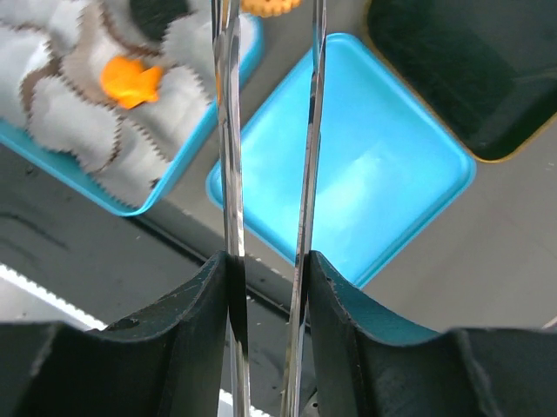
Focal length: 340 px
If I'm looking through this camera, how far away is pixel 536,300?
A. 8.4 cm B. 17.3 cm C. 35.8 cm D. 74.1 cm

C

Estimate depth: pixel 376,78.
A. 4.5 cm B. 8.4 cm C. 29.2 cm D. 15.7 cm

C

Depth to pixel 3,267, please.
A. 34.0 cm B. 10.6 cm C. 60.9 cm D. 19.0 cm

A

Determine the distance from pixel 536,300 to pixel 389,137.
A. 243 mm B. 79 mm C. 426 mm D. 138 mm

A

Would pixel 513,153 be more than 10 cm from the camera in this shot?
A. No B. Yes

B

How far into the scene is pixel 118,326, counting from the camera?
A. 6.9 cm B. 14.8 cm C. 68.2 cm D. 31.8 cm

A

